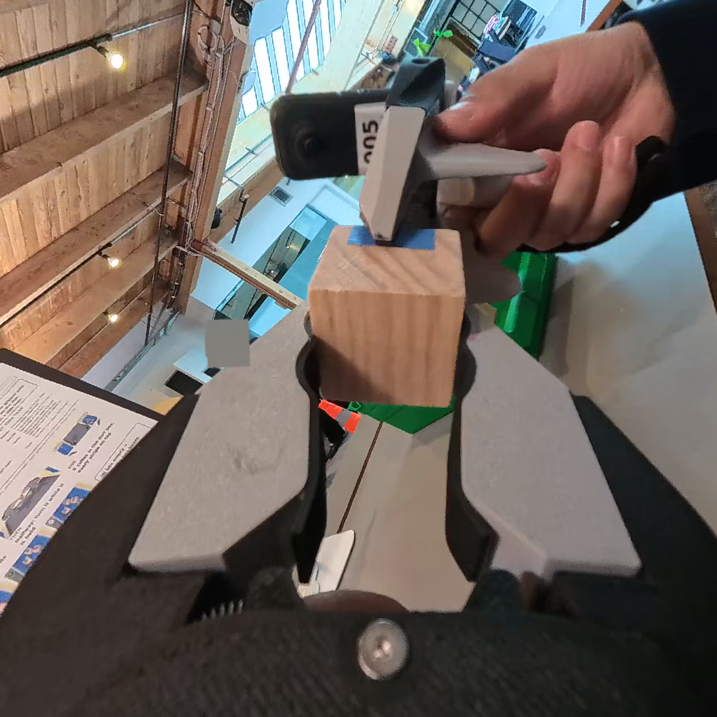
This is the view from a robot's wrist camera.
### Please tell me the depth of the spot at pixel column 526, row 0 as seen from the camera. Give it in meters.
approx. 2.86 m

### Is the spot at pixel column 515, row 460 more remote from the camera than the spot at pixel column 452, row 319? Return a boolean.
false

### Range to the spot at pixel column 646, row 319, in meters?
approx. 0.32 m

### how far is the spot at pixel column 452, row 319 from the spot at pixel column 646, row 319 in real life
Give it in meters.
approx. 0.29 m

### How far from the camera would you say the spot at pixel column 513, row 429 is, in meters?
approx. 0.08 m

